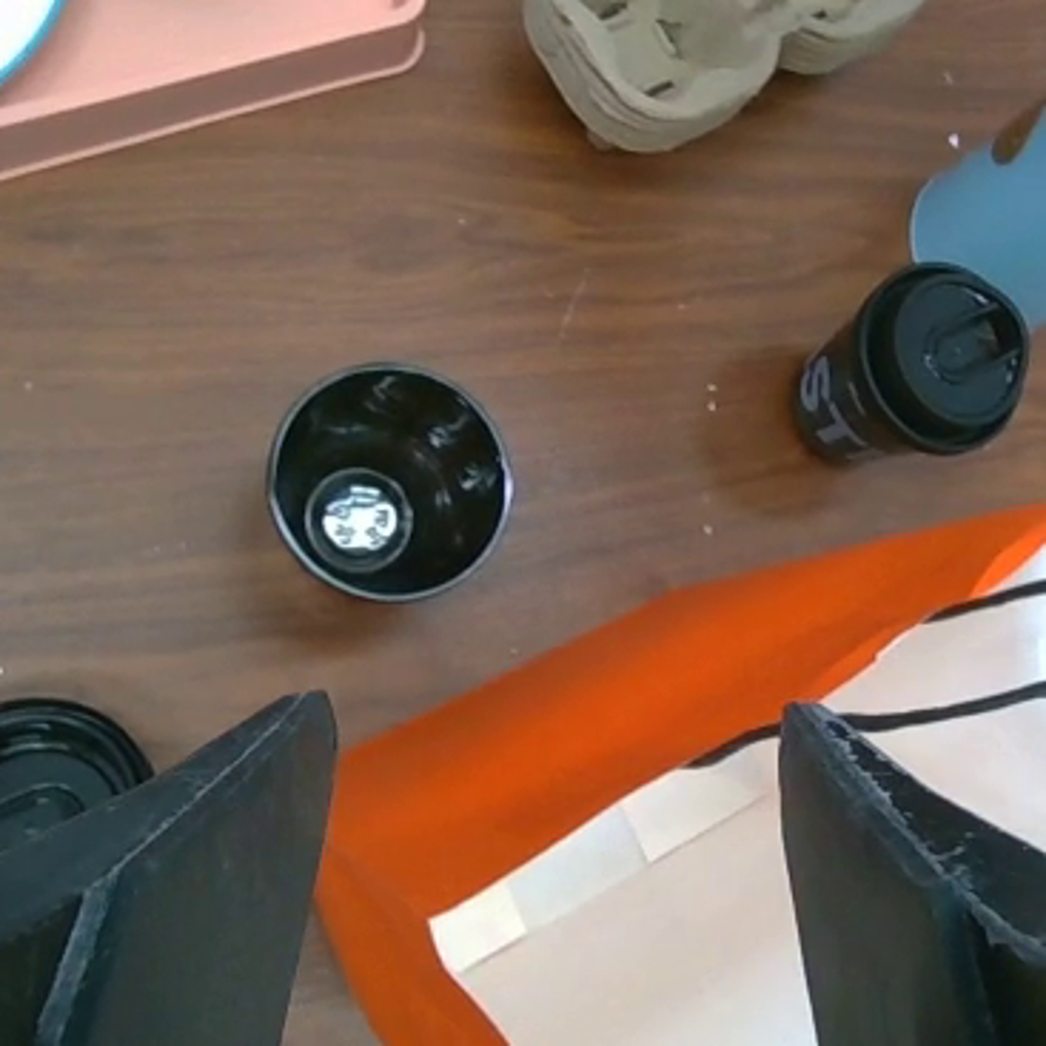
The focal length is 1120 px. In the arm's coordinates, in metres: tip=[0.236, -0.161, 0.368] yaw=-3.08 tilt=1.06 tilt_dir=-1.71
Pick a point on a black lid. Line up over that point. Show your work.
Black lid: at (15, 768)
Spot straight below the gripper: (306, 738)
Offset right in the image ≈ -0.109 m
Offset up in the image ≈ -0.011 m
Image right, in the arm's axes = (cos(yaw), sin(yaw)) = (cos(-3.08), sin(-3.08)) = (-0.998, -0.062)
Image up, in the arm's axes = (-sin(yaw), cos(yaw)) = (0.062, -0.998)
Move = offset right · image right + offset up · image up = -0.109 · (-0.998, -0.062) + (-0.011) · (0.062, -0.998) = (0.108, 0.018) m
New position = tip + move = (0.236, -0.161) + (0.108, 0.018) = (0.344, -0.143) m
Length of the move = √(0.108² + 0.018²) = 0.109 m
Lined up before the move (within 0.02 m)? 0.109 ≥ 0.02, so no
